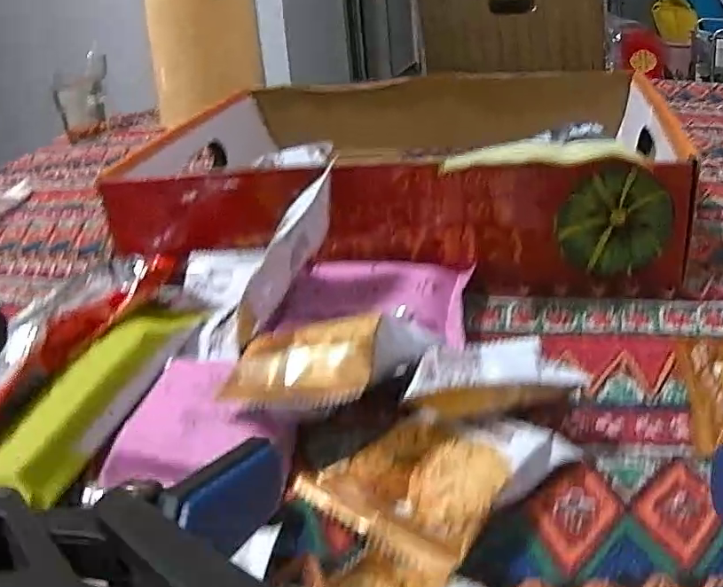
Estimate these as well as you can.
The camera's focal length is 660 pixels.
From this vantage point, how far off is the orange-and-white biscuit packet seen at <417, 493>?
Answer:
7.9 in
What distance is the surface at <720, 360> from the camera at?
Answer:
8.8 in
how far away is the surface at <82, 18> from the camera in this shot
Answer:
120.2 in
At what distance from the camera does the surface at <427, 169> appear?
Answer:
12.1 in
Could you estimate how far the surface at <661, 116> is from the camera?
Answer:
13.7 in
whats closer to the camera the surface at <386, 331> or the surface at <491, 547>
Answer:
the surface at <491, 547>
Tell me how far it is between the surface at <82, 18> and the orange-and-white biscuit packet seen at <417, 493>.
Answer:
140.3 in
How much distance separates the camera from the surface at <551, 269>?
Answer:
12.5 in
